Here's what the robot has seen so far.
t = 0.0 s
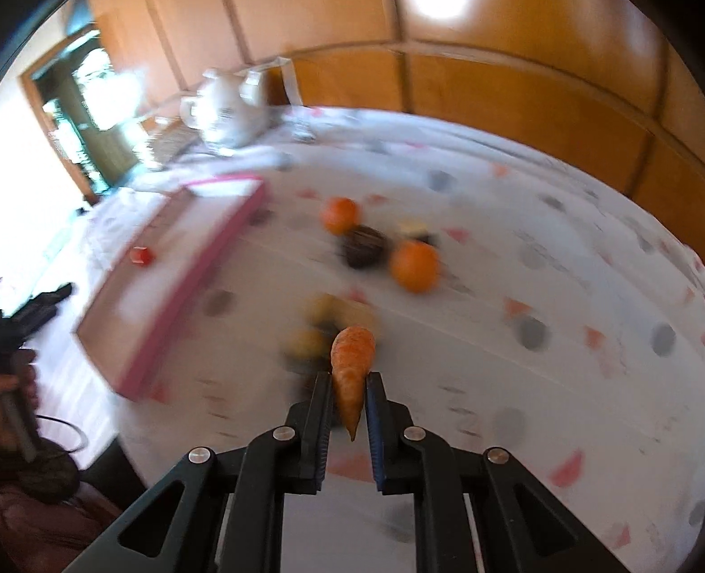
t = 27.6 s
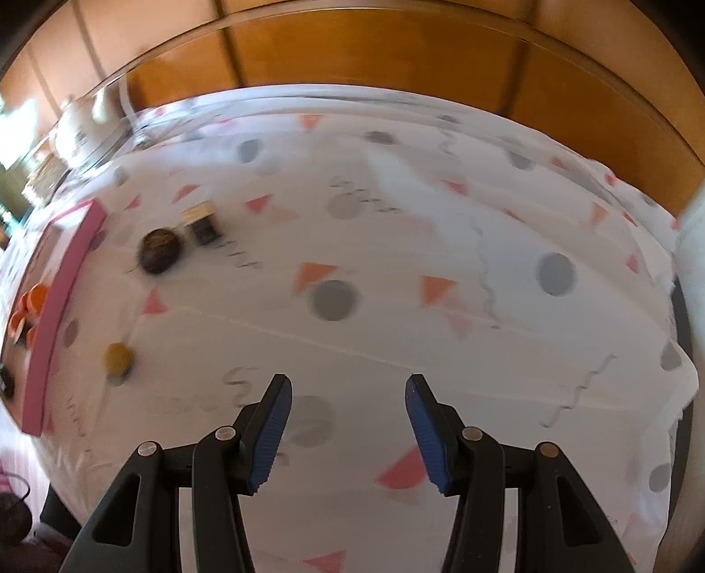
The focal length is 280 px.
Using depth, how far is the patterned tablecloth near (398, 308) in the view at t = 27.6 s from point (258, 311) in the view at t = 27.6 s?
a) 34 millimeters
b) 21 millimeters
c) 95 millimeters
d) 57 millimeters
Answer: c
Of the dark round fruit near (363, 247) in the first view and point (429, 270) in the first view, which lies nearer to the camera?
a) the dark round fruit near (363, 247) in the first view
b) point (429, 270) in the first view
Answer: b
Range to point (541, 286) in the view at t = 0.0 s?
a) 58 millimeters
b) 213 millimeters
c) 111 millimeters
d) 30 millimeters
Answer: b
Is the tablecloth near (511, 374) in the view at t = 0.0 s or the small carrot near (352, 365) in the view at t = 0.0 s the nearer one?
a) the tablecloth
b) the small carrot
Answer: b
